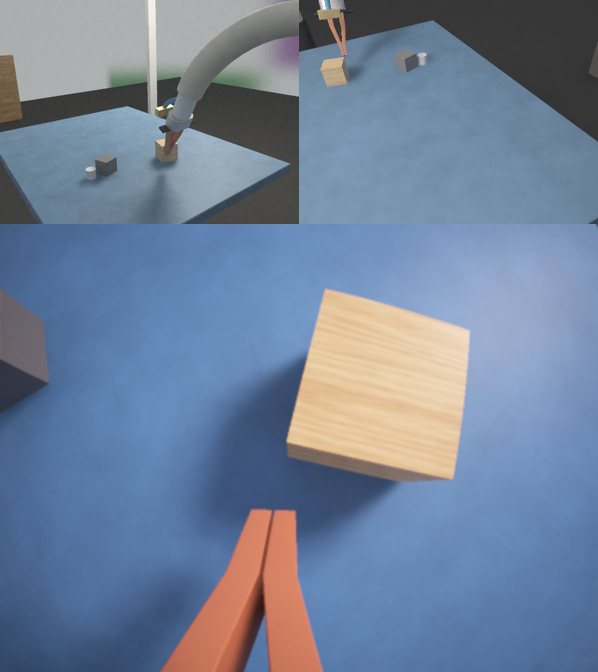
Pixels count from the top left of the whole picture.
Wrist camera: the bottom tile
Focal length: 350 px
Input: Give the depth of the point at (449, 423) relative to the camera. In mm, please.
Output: 111 millimeters
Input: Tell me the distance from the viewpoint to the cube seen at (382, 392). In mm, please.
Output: 112 millimeters
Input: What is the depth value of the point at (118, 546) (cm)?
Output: 15.9 centimeters
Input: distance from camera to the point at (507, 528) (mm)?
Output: 164 millimeters
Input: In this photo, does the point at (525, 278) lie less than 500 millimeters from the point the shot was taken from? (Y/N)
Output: Y
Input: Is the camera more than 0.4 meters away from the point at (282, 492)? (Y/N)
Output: N
